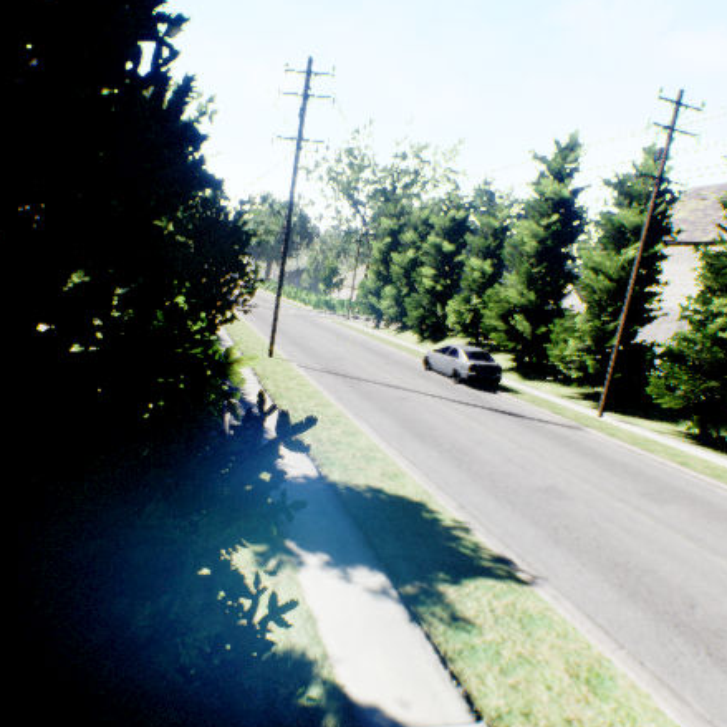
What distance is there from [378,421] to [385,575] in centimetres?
846

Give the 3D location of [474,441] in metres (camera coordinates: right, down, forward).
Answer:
(2.99, 2.14, 14.70)

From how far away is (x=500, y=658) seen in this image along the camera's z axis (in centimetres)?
555

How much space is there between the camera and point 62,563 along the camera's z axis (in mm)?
2445

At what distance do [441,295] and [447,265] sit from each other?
2274 millimetres

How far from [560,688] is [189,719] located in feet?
14.2

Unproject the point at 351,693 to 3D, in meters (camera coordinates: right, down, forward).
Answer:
(-0.11, 2.94, 4.66)

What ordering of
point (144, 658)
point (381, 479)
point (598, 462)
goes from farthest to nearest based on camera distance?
point (598, 462)
point (381, 479)
point (144, 658)

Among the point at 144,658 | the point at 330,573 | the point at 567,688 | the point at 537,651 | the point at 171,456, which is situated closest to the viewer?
the point at 144,658

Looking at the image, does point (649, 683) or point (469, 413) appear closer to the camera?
point (649, 683)

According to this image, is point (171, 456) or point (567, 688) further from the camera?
point (567, 688)

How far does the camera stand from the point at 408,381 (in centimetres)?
2291

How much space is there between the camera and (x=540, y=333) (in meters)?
28.7

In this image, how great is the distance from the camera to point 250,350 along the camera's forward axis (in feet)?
78.1

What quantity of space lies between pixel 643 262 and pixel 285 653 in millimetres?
23571

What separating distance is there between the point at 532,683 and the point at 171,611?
438 centimetres

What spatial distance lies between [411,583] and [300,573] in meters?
1.41

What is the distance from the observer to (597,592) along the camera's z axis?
758cm

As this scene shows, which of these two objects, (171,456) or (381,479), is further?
(381,479)

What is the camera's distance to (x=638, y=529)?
33.7ft

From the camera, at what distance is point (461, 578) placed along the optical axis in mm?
7008

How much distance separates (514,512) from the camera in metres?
10.0

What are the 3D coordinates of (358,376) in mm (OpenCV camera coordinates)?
(-261, 570, 22072)
